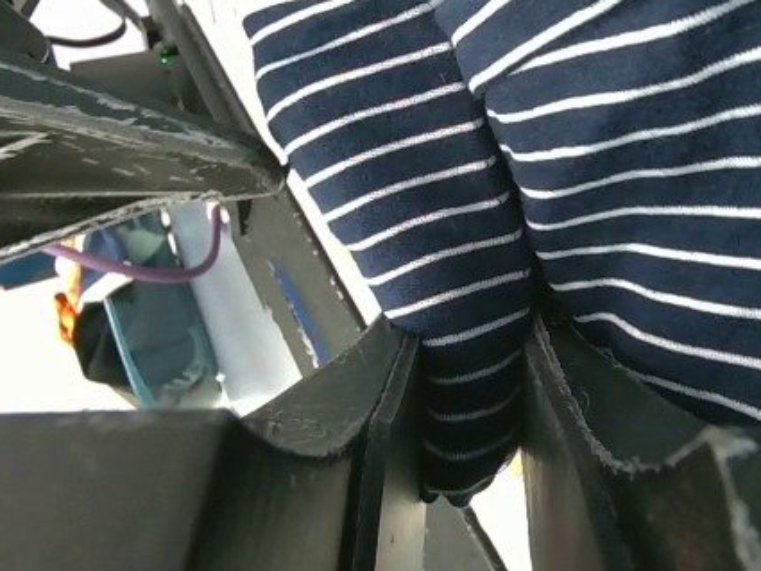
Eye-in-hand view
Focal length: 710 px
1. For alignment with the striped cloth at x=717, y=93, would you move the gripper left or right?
right
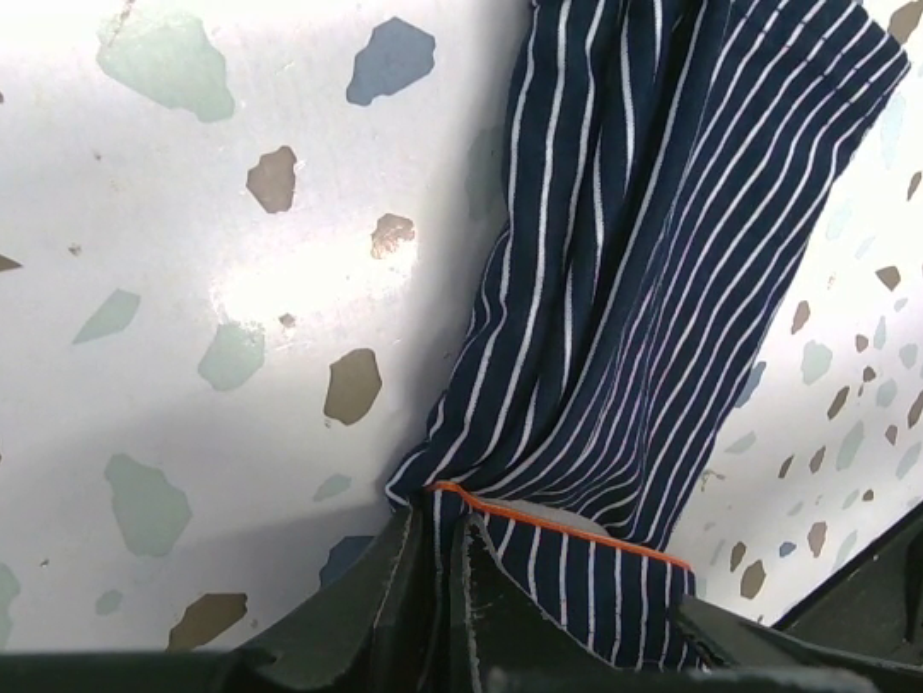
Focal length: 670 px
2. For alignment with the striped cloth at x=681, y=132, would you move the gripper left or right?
right
